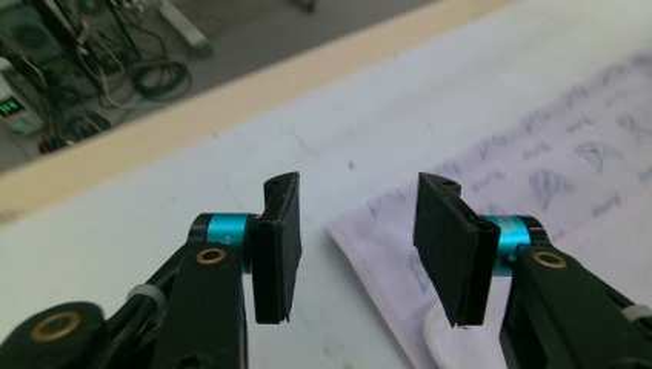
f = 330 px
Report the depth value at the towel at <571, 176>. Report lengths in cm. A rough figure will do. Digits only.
26

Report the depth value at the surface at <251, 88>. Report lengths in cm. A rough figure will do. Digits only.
33

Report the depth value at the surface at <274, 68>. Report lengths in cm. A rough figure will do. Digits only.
35

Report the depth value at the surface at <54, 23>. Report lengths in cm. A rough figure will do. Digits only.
108

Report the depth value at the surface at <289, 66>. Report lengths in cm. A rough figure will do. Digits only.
34

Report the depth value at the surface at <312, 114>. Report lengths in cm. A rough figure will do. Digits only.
30

